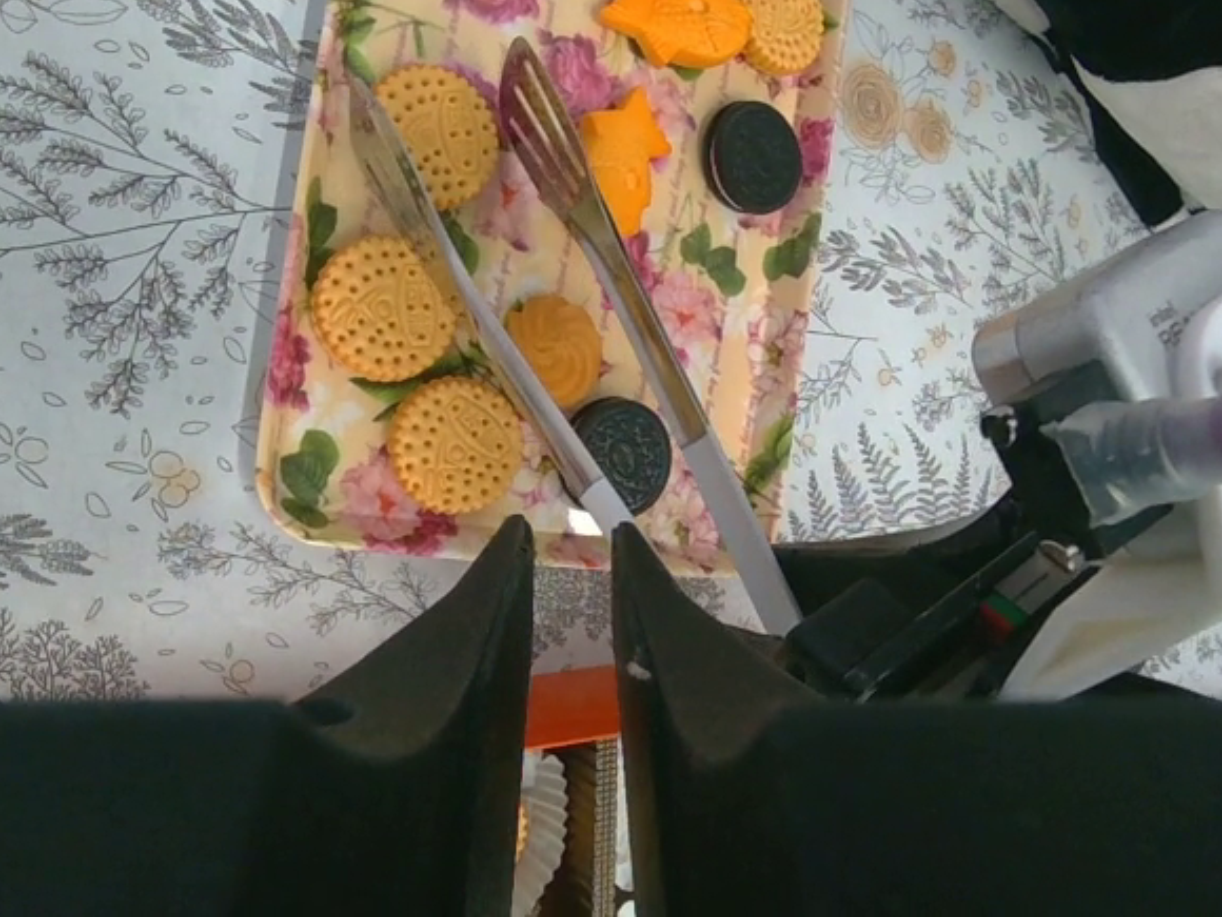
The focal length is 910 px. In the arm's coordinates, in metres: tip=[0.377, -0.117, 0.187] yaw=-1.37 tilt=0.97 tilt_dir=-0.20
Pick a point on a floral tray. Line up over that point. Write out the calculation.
Floral tray: pixel (325, 471)
Spot straight below the gripper: (320, 472)
Gap right in the picture ≈ 0.001 m
Gap up in the picture ≈ 0.001 m
Picture right, in the arm's axes = (cos(yaw), sin(yaw)) = (cos(-1.37), sin(-1.37)) = (0.199, -0.980)
Picture up, in the arm's axes = (-sin(yaw), cos(yaw)) = (0.980, 0.199)
Move = gap right × picture right + gap up × picture up = 0.001 × (0.199, -0.980) + 0.001 × (0.980, 0.199) = (0.001, -0.001) m
Goal = tip + move = (0.377, -0.117) + (0.001, -0.001) = (0.378, -0.118) m
Distance to move = √(0.001² + (-0.001)²) = 0.001 m
Lined up before moving (within 0.02 m)? 0.001 < 0.02, so yes
